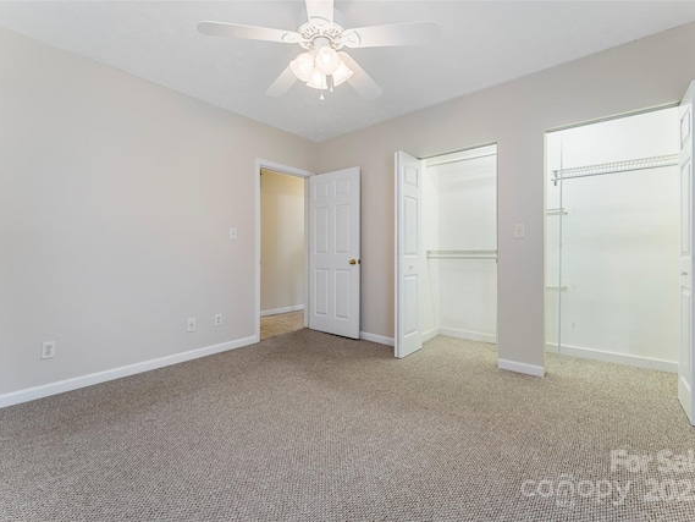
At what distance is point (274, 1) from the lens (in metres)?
1.92

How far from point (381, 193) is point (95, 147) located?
2649 millimetres

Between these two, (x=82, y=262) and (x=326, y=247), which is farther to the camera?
(x=326, y=247)

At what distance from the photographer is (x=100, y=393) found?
239 cm

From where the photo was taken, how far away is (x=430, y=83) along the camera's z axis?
2887mm

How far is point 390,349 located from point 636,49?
3.13 meters

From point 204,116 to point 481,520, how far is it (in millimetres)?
3652

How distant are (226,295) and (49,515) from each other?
228 cm

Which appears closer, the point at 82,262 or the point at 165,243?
the point at 82,262

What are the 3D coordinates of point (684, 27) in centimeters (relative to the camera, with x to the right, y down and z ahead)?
(220, -152, 216)

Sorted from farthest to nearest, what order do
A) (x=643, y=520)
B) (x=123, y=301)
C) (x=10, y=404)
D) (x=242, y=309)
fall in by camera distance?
1. (x=242, y=309)
2. (x=123, y=301)
3. (x=10, y=404)
4. (x=643, y=520)

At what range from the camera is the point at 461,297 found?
3.99 m

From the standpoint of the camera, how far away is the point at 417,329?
348 cm

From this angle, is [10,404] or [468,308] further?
[468,308]

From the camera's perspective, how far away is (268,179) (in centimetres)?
559

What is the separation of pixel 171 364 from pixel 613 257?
4211 millimetres

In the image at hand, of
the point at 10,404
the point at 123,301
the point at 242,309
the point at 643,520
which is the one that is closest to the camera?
the point at 643,520

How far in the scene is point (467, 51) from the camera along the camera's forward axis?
2429mm

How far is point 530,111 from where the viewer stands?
2.75m

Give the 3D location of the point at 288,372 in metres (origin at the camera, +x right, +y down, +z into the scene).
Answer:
(-0.50, 0.95, 2.82)

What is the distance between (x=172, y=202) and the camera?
3.02 metres

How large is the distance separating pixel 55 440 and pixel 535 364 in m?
3.29

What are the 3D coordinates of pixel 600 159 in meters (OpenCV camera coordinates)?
(2.40, -0.96, 3.14)
